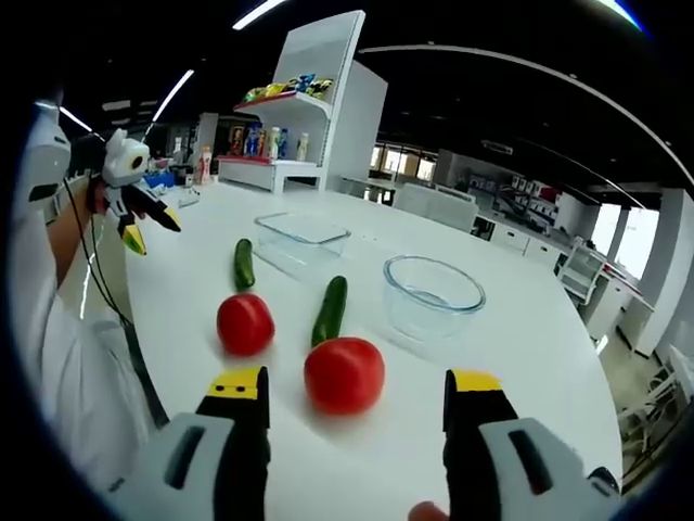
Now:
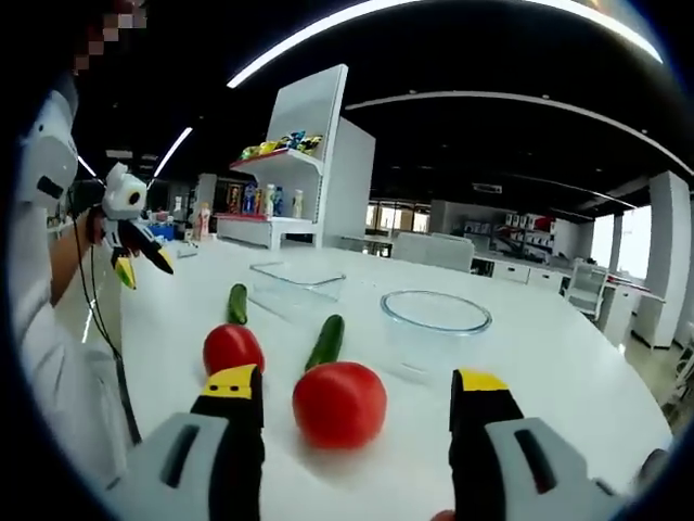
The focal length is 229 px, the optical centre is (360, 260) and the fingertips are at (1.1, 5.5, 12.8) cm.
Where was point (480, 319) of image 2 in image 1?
[475, 298]
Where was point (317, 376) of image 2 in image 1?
[325, 351]
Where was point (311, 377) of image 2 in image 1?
[320, 352]
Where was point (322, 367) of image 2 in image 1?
[329, 342]
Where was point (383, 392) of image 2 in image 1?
[383, 366]
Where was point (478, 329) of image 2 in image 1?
[472, 309]
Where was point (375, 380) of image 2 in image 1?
[377, 355]
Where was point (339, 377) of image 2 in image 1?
[345, 352]
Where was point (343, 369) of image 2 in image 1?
[348, 345]
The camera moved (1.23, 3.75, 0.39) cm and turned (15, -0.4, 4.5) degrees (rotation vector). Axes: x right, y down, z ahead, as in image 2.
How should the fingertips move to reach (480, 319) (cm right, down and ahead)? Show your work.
Match in image 1: (475, 298)
Lens distortion: too large to triangulate
Depth by eye ~ 30.4 cm
Right of the camera ~ 18.2 cm
Down from the camera ~ 8.9 cm
Offset = (right, down, depth) - fingertips = (18.2, 8.9, 30.4) - (1.1, 5.5, 12.8) = (17.1, 3.4, 17.6) cm
Between the fingers? no
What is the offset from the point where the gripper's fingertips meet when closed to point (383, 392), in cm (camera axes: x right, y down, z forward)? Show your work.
Match in image 1: (383, 366)
Lens distortion: too large to triangulate
Depth by eye ~ 15.3 cm
Right of the camera ~ 1.7 cm
Down from the camera ~ 10.0 cm
Offset = (right, down, depth) - fingertips = (1.7, 10.0, 15.3) - (1.1, 5.5, 12.8) = (0.6, 4.5, 2.5) cm
Between the fingers? no
